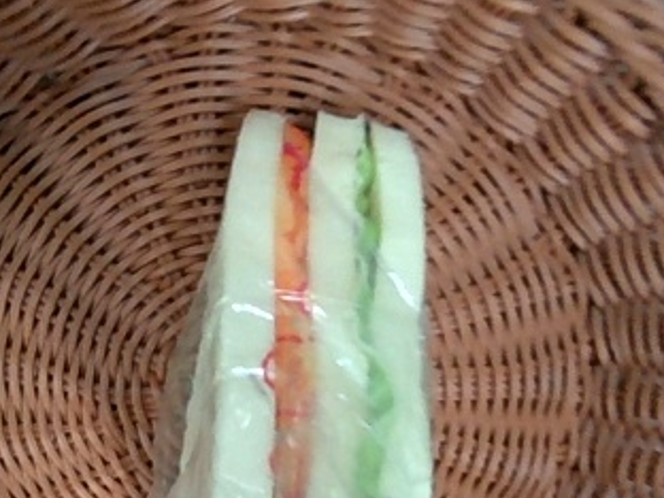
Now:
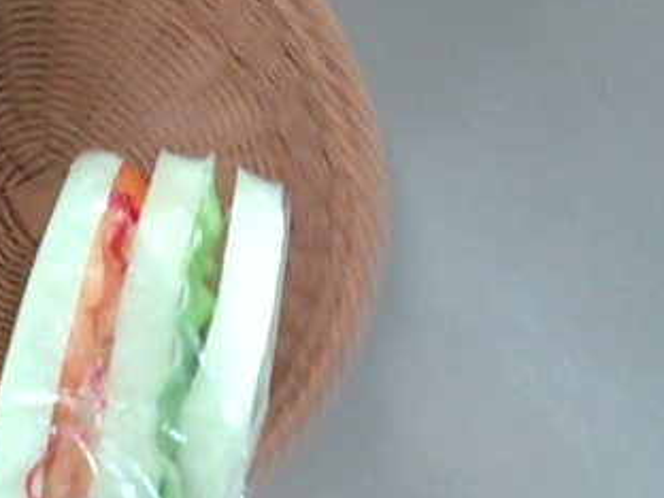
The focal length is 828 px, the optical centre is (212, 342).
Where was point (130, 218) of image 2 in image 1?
moved
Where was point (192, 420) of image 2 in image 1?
moved
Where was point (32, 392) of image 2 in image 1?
moved
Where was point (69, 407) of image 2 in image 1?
moved
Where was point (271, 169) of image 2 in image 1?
[573, 406]
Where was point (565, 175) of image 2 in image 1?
out of view
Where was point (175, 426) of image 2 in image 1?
moved
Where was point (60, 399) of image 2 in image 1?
moved
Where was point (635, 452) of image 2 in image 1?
out of view
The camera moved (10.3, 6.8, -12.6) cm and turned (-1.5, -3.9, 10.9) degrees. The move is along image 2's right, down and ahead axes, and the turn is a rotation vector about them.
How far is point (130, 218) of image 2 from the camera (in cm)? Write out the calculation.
In image 1: it moved, so can't triangulate
Estimated depth ≈ 15.2 cm
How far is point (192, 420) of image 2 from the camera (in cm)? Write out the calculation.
In image 1: it moved, so can't triangulate
Estimated depth ≈ 13.4 cm
